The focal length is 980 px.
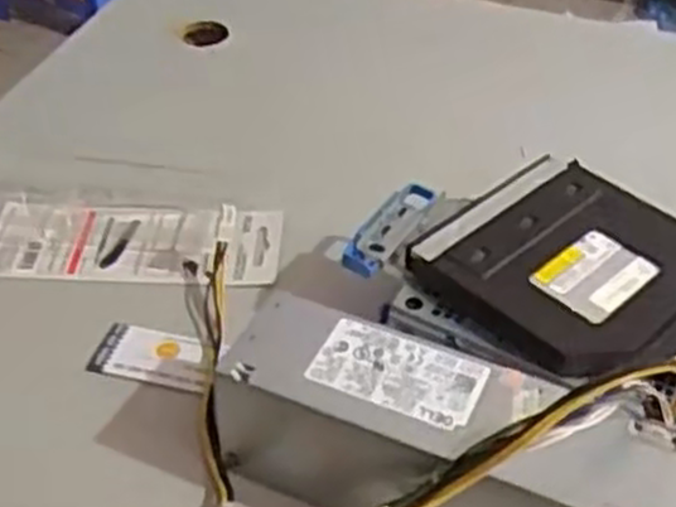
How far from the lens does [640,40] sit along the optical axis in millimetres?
872

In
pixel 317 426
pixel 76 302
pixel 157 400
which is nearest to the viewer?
pixel 317 426

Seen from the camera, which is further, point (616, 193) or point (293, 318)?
point (616, 193)

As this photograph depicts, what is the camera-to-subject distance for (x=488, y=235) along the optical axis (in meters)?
0.554

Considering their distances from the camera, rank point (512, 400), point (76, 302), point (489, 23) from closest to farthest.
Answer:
1. point (512, 400)
2. point (76, 302)
3. point (489, 23)

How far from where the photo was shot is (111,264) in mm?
634

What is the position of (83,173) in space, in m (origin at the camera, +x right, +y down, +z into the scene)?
(-0.178, -0.057, 0.694)

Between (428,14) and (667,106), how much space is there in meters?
0.234

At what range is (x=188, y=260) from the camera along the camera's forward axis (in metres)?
0.636

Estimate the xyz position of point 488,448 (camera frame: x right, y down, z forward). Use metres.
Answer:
(0.062, 0.080, 0.408)

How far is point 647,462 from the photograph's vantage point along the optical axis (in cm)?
42.5

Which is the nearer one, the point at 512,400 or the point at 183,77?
the point at 512,400

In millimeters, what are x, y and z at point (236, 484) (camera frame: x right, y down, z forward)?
(-51, 117, 505)

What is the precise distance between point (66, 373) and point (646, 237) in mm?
346

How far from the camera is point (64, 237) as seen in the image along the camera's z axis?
656 millimetres

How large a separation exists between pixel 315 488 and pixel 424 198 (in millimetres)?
188

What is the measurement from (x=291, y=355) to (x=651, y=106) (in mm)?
541

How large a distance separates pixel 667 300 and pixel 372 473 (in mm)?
180

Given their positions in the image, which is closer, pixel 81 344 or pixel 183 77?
pixel 81 344

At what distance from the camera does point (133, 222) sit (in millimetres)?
651

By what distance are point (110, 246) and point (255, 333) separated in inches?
7.82

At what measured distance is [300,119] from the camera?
92.3cm

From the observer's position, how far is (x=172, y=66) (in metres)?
0.884
